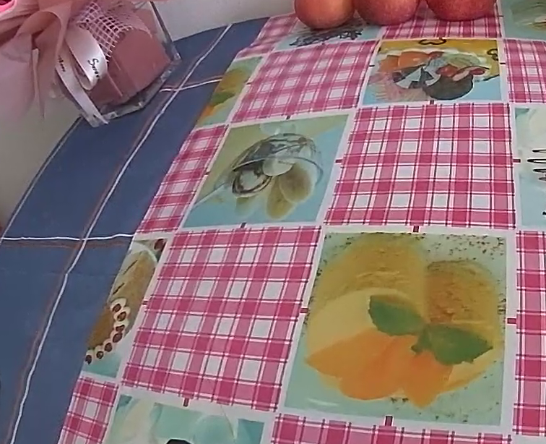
Q: Tell me how far into the scene the point at (21, 144) sits, measured from the camera.
A: I'd say 42.1 in.
Q: How far away from the viewer does the point at (342, 443) sit?
A: I'd say 7.7 in.
Q: please estimate depth for the point at (267, 296)
A: Roughly 10.6 in from the viewpoint.
